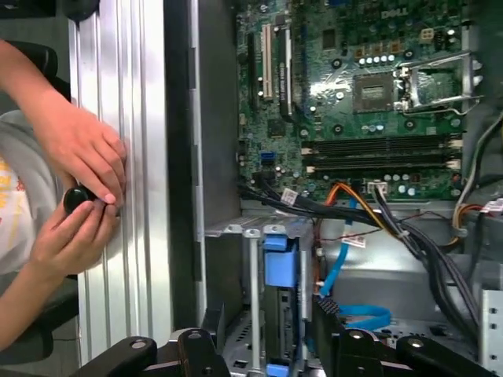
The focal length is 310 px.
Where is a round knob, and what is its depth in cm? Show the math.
Pixel: (79, 194)
Edges: (64, 204), (89, 190)
Size in pixels = √((89 - 64)² + (204 - 190)²) = 29 px
True size ≈ 4.1 cm
Distance = focal length × true size / size in pixels = 310 × 4.1 / 29 = 43.8 cm
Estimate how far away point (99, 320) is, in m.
0.498
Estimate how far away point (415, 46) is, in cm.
32.7
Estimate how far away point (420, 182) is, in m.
0.329
